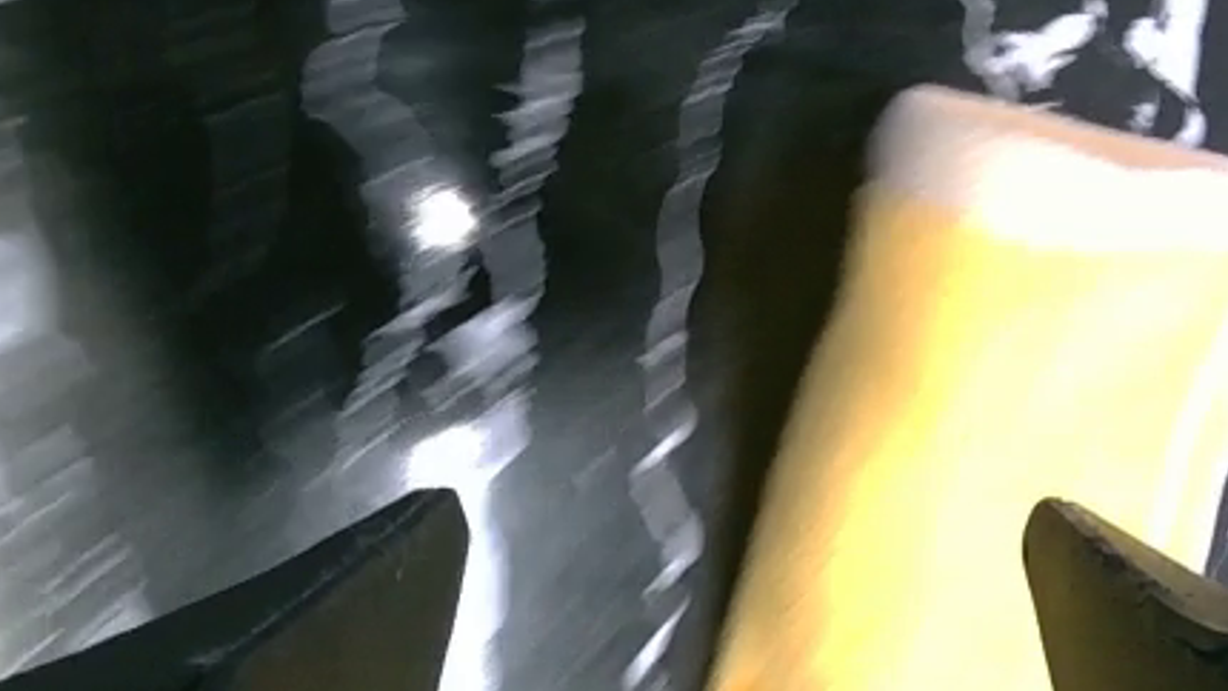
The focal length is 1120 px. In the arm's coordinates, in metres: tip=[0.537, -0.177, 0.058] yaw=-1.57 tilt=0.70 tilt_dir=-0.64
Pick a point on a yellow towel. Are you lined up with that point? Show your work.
Yellow towel: pixel (1049, 329)
Where the gripper would land if lowered straight down: (627, 416)
Gap right in the image: about 0.069 m
Gap up in the image: about 0.013 m
Image right, in the arm's axes = (cos(yaw), sin(yaw)) = (cos(-1.57), sin(-1.57)) = (0.001, -1.000)
Image up, in the arm's axes = (-sin(yaw), cos(yaw)) = (1.000, 0.001)
Move = gap right * image right + gap up * image up = 0.069 * (0.001, -1.000) + 0.013 * (1.000, 0.001) = (0.013, -0.069) m
Target = tip + move = (0.537, -0.177) + (0.013, -0.069) = (0.550, -0.246) m
Length of the move = sqrt(0.013^2 + (-0.069)^2) = 0.070 m
Lined up (within 0.02 m)? 0.070 >= 0.02, so no
